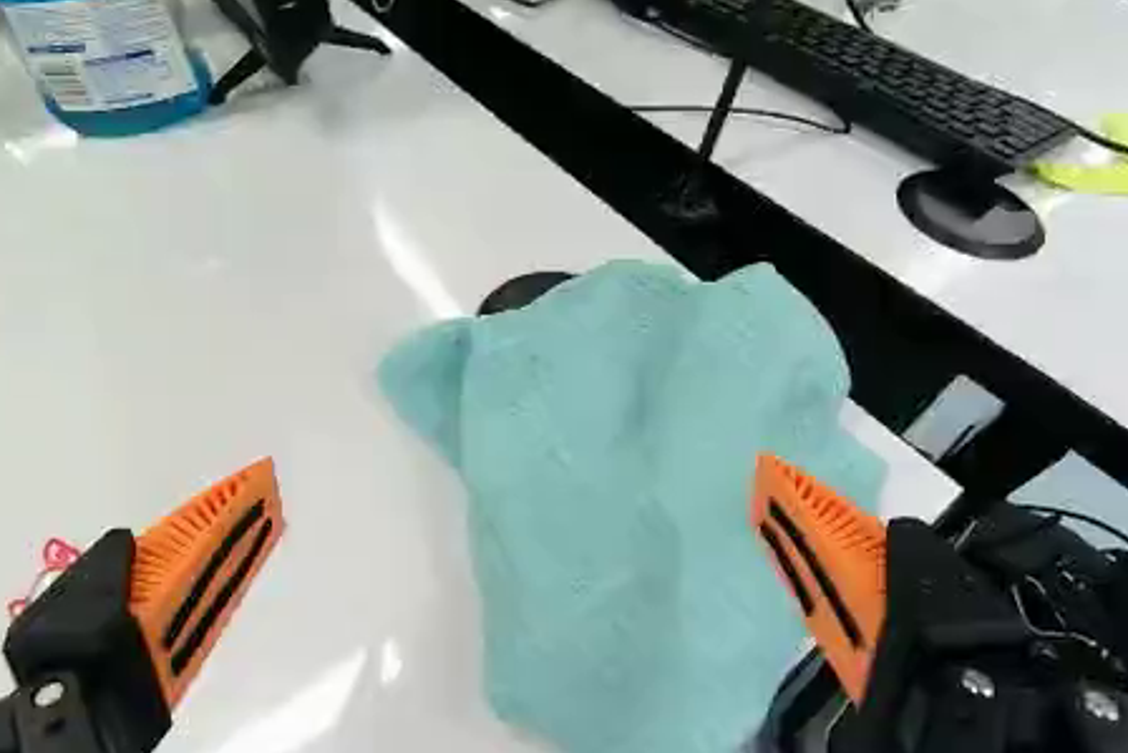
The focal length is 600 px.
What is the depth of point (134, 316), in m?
0.334
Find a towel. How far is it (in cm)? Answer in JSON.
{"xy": [603, 416], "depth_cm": 25.0}
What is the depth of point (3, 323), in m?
0.328
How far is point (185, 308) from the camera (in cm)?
33.8
